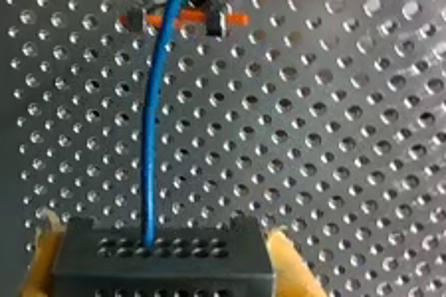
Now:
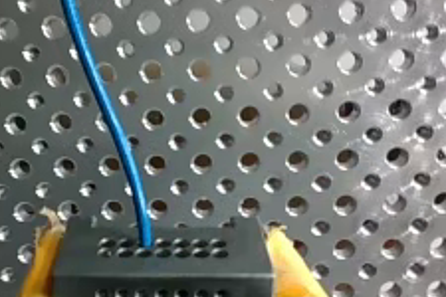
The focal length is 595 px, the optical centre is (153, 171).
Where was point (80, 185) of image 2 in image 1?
[189, 193]
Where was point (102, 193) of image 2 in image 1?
[202, 200]
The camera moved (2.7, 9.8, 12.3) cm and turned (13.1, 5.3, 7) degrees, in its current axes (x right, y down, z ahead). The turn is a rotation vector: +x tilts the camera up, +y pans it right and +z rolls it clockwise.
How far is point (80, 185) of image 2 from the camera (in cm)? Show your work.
Match in image 1: (189, 193)
Lens distortion: small
Without the rotation = (189, 193) rotated by (-13.1, -5.3, -7) degrees = (145, 331)
Shift in y = 331 - 185 = 146 px
Pixels from centre = 331 - 171 = 160 px
Depth = (focal length · move down - pixels from centre · move ahead) / shift = (595 · 9.8 - 160 · 12.3) / 146 = (5831 - 1968) / 146 = 3863 / 146 = 26.5 cm
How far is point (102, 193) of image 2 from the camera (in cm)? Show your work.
Match in image 1: (202, 200)
Lens distortion: small
Without the rotation = (202, 200) rotated by (-13.1, -5.3, -7) degrees = (159, 337)
Shift in y = 337 - 193 = 144 px
Pixels from centre = 337 - 171 = 166 px
Depth = (focal length · move down - pixels from centre · move ahead) / shift = (595 · 9.8 - 166 · 12.3) / 144 = (5831 - 2041.8) / 144 = 3789.2 / 144 = 26.3 cm
